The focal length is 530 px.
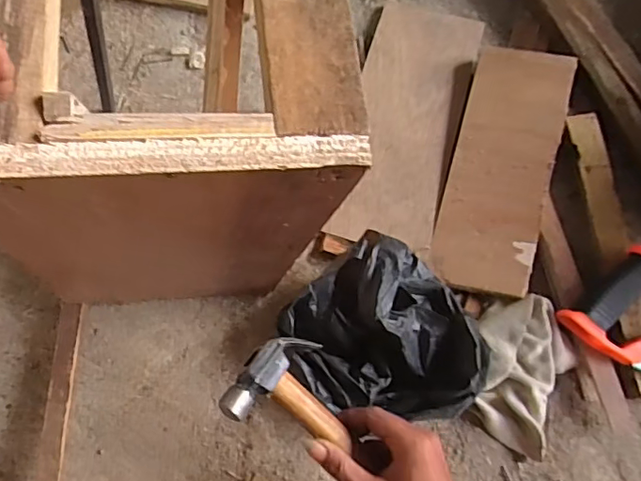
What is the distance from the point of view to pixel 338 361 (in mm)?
533

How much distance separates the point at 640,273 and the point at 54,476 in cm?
61.3

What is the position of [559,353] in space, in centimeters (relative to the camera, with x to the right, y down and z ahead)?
(24.0, 11.7, 58.0)

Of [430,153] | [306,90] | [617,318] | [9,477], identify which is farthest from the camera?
[430,153]

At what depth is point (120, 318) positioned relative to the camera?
559 mm

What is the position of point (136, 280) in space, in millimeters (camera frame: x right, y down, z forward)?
(-169, 36, 465)

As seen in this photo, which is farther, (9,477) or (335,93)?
(9,477)

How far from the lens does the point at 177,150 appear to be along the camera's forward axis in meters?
0.269

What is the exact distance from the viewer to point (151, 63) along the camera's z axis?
66.4 centimetres

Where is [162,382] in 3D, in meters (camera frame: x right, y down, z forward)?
(-0.171, 0.153, 0.545)

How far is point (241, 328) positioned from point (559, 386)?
1.119ft

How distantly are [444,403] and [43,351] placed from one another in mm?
419

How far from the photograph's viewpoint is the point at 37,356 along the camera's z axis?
0.534m

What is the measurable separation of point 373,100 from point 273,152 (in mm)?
425

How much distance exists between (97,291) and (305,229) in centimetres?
23.6

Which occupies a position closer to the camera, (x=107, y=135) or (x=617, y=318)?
(x=107, y=135)

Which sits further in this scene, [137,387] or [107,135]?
[137,387]

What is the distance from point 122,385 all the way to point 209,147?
0.368m

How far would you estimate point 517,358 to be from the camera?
57.3 cm

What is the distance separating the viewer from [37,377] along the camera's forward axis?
0.528 meters

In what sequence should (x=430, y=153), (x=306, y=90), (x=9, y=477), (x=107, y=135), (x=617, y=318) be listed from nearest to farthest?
(x=107, y=135)
(x=306, y=90)
(x=9, y=477)
(x=617, y=318)
(x=430, y=153)

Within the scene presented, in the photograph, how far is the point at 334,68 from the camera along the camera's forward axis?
305 millimetres

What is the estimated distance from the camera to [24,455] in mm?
506
